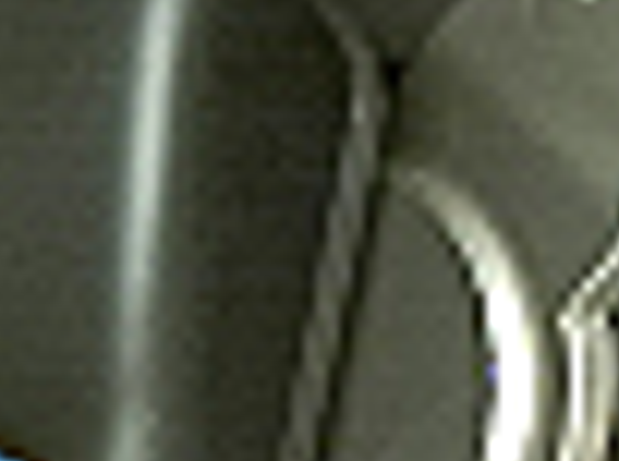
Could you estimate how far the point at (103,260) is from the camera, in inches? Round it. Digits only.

11

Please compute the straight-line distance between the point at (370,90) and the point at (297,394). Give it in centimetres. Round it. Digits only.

8

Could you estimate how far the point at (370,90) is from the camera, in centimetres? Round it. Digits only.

27

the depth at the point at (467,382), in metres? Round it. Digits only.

0.26

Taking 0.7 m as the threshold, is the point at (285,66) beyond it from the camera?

nope

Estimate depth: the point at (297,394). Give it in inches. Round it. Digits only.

11

